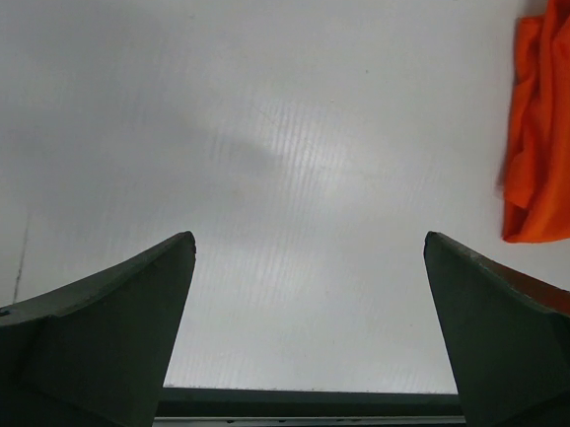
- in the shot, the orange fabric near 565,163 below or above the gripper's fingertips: above
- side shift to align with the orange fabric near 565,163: right by 19 cm
